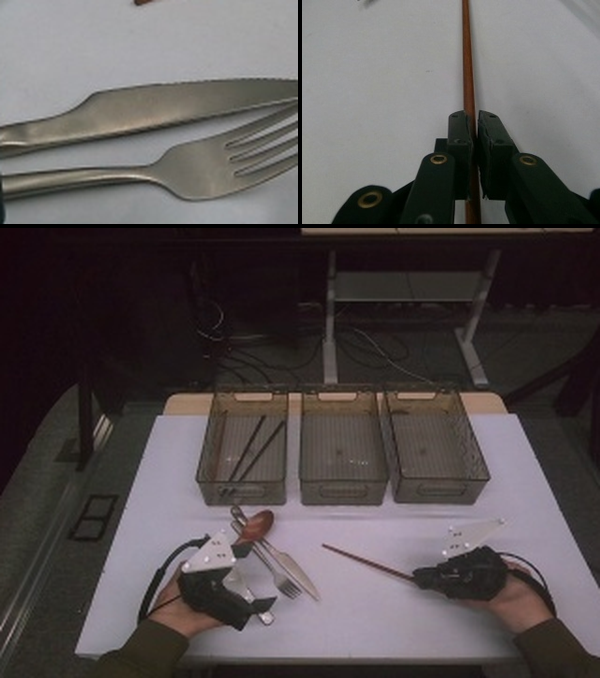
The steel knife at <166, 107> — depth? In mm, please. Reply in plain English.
Around 158mm.

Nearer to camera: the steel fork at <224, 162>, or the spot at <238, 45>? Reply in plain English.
The steel fork at <224, 162> sits closer.

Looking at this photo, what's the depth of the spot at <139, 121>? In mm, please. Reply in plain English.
It's roughly 154mm from the lens.

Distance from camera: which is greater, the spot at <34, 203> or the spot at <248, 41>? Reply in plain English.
The spot at <248, 41> lies farther out.

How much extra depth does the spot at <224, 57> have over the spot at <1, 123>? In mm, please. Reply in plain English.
I'd say 28mm.

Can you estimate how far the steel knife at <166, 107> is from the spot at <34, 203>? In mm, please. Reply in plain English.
approx 57mm

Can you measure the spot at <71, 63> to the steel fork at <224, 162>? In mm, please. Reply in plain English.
Around 76mm, point to point.

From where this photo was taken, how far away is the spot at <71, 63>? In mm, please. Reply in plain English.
It's roughly 177mm from the lens.

